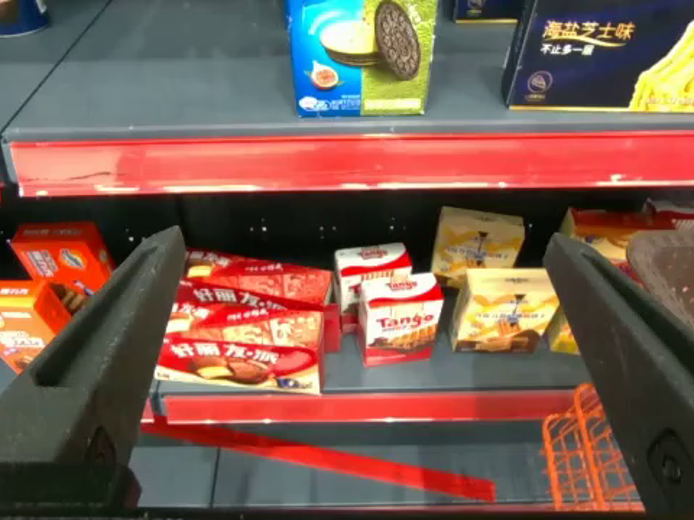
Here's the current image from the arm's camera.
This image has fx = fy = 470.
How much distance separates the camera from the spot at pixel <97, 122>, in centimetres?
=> About 32.9 cm
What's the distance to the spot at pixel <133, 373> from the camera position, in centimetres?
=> About 8.5 cm
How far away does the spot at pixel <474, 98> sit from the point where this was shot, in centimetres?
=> About 36.7 cm
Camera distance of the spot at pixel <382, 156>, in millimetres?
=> About 360 mm
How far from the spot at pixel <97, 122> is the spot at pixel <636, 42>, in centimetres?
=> About 38.9 cm
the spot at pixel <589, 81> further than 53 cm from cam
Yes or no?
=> No
